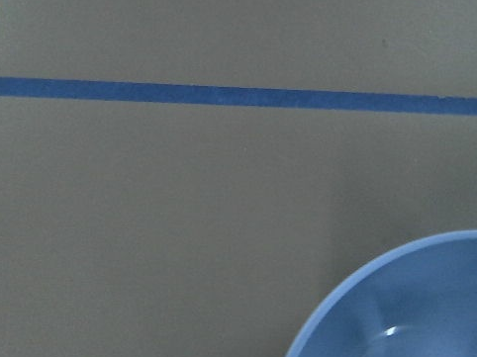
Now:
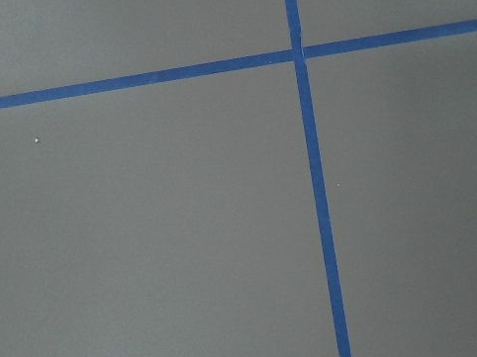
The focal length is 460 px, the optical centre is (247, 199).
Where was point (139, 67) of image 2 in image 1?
out of view
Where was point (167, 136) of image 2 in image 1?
out of view
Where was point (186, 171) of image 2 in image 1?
out of view
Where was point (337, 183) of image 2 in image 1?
out of view
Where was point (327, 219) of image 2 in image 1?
out of view
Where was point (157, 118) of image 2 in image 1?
out of view
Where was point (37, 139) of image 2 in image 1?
out of view
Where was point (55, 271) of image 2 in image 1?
out of view
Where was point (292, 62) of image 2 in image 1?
out of view
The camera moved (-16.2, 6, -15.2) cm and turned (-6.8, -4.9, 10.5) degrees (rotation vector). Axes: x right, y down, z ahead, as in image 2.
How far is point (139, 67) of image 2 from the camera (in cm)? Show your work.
In image 1: out of view, so can't triangulate
Depth ≈ 38.5 cm
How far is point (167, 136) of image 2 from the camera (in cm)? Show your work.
In image 1: out of view, so can't triangulate
Depth ≈ 38.3 cm
